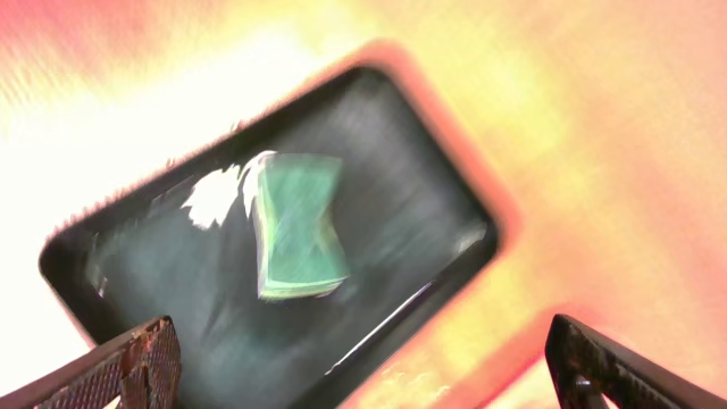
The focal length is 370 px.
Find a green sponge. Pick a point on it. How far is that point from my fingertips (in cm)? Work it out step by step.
Where the fingertips would meet: pixel (360, 336), depth: about 9.5 cm
Green sponge: pixel (301, 265), depth: about 27.1 cm
Ahead = object depth - fingertip depth = 27.1 - 9.5 = 17.6 cm
Right of the fingertips: about -4.5 cm
Down from the fingertips: about 1.0 cm
Total distance = sqrt(ahead^2 + right^2 + down^2) = sqrt(17.6^2 + (-4.5)^2 + 1.0^2) = 18.2 cm
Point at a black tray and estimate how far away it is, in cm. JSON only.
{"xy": [134, 267], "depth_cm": 24.6}
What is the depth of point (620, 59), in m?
0.42
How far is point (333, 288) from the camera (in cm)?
28.0
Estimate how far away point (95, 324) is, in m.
0.23
